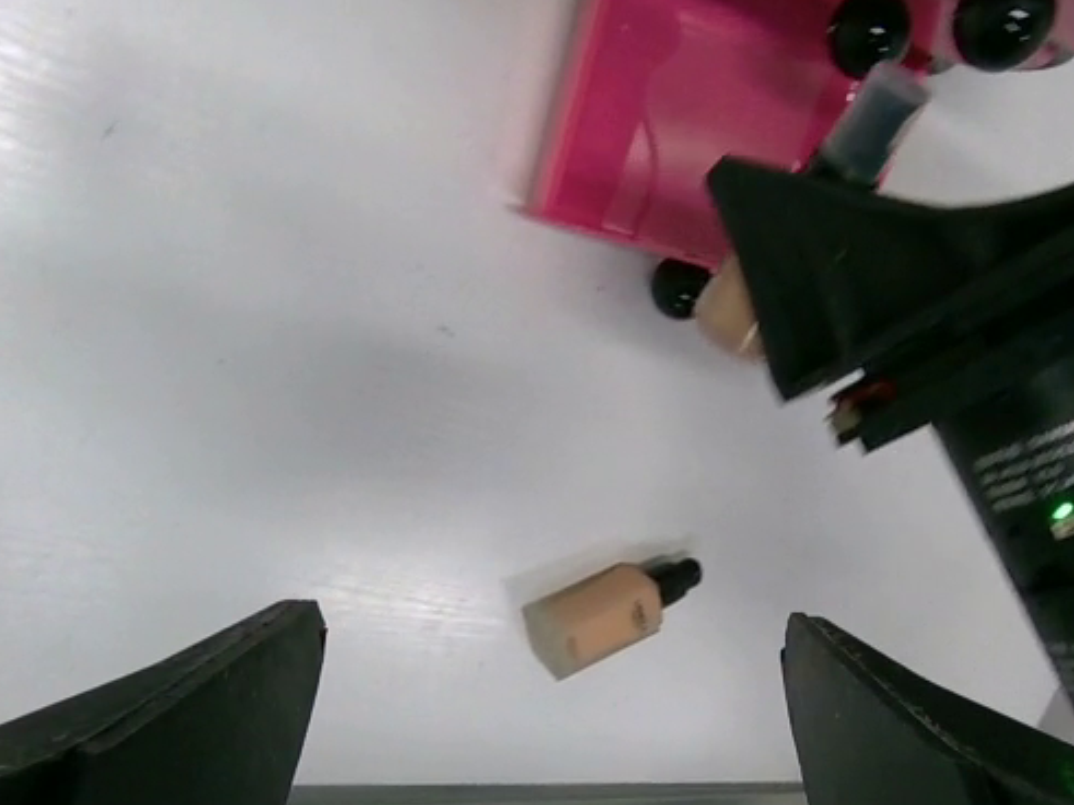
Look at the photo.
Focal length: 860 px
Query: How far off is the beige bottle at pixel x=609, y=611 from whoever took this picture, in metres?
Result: Roughly 0.450 metres.
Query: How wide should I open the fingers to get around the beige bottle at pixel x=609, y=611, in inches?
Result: Just about 1.6 inches.
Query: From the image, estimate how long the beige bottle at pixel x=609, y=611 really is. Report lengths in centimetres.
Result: close to 10.0 centimetres
